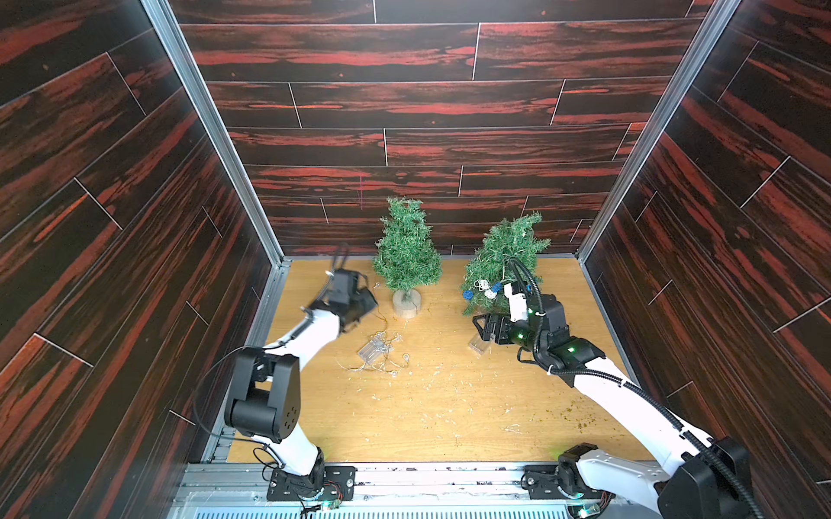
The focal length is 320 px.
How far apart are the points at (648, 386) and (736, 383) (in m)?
0.264
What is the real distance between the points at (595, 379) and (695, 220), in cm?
54.1
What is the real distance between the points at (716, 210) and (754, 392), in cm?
38.0
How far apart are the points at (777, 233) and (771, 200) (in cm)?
6.4
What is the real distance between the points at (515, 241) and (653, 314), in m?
0.464
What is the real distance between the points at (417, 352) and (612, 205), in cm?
80.1
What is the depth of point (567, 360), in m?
0.559
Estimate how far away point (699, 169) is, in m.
0.740
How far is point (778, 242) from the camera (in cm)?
57.8
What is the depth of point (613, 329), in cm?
107.3
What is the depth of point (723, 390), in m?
0.686
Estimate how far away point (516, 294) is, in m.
0.712
